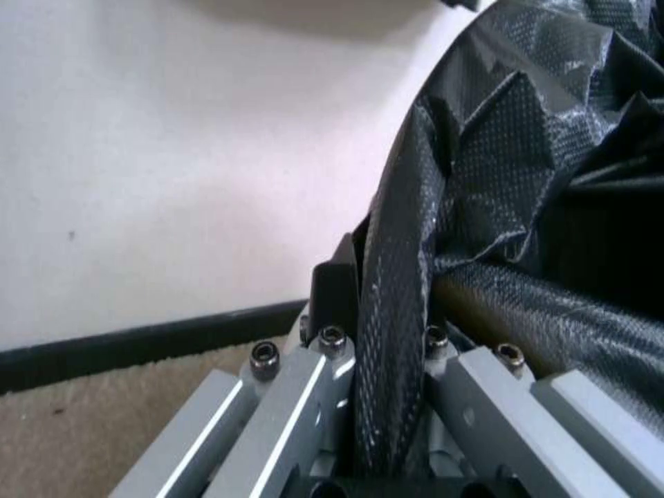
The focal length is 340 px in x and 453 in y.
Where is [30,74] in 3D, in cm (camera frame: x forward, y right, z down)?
(25.8, -23.4, -10.1)

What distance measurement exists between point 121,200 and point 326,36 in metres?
0.245

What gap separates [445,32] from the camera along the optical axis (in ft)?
1.347

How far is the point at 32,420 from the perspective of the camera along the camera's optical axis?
0.394 meters

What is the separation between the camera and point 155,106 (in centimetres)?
30.9

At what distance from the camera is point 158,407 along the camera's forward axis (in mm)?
453

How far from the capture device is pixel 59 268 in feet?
1.161

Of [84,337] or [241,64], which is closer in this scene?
[241,64]

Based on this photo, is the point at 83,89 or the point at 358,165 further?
the point at 358,165

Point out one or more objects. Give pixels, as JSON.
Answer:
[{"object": "trash bag", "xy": [393, 291]}]

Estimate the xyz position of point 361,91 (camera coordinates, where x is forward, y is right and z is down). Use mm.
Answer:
(403, 33, -140)

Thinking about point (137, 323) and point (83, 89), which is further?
point (137, 323)

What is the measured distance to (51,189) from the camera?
30.8 centimetres

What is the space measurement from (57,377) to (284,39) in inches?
16.50

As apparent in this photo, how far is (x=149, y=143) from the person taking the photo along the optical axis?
32.5cm

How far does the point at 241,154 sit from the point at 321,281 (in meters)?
0.284

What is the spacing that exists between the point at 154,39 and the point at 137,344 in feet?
1.019

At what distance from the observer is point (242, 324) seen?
0.537 metres
